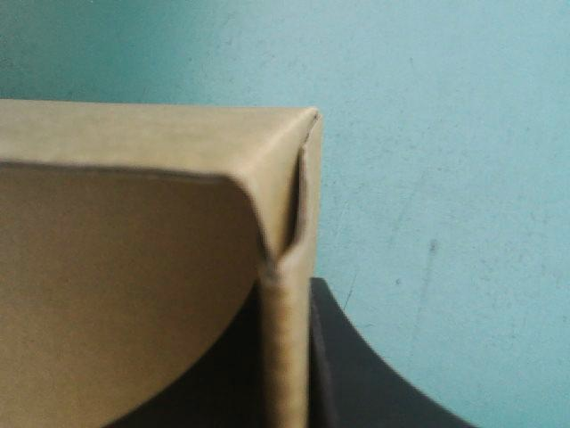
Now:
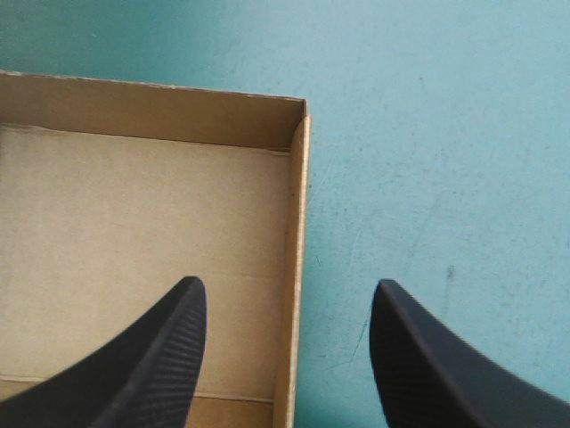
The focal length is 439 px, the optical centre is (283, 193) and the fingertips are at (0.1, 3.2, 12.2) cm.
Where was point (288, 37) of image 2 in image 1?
[284, 13]
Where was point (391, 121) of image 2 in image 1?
[381, 98]
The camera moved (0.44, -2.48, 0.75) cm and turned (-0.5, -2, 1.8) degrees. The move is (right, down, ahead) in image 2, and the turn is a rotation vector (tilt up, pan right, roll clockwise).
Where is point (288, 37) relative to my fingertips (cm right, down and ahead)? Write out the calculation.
In image 1: (284, 13)
Lens distortion: small
Without the rotation = (284, 13) rotated by (0.5, 2, -1.8) degrees = (294, 8)
Disparity in y = 8 - 37 = -29 px
Pixels from centre = 8 - 193 = -185 px
Depth = (focal length · move down - pixels from centre · move ahead) / disparity = (439 · (-2.48) - (-185) · 0.75) / (-29) = (-1088.72 - (-138.75)) / (-29) = -949.97 / (-29) = 32.8 cm
Right of the camera ≈ 0.3 cm
Down from the camera ≈ -11.5 cm
Offset = (right, down, depth) - fingertips = (0.3, -11.5, 32.8) - (0.1, 3.2, 12.2) = (0.2, -14.7, 20.6) cm
Between the fingers? no
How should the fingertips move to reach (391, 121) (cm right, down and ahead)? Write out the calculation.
In image 1: (381, 98)
Lens distortion: small
Without the rotation = (381, 98) rotated by (0.5, 2, -1.8) degrees = (394, 90)
Disparity in y = 90 - 121 = -31 px
Pixels from centre = 90 - 193 = -103 px
Depth = (focal length · move down - pixels from centre · move ahead) / disparity = (439 · (-2.48) - (-103) · 0.75) / (-31) = (-1088.72 - (-77.25)) / (-31) = -1011.47 / (-31) = 32.6 cm
Right of the camera = (x - centre x) · depth / focal length = (391 - 283) · 32.6 / 439 = 8.0 cm
Down from the camera = (y - centre y) · depth / focal length = (121 - 193) · 32.6 / 439 = -5.3 cm
Offset = (right, down, depth) - fingertips = (8.0, -5.3, 32.6) - (0.1, 3.2, 12.2) = (7.9, -8.5, 20.4) cm
Between the fingers? no
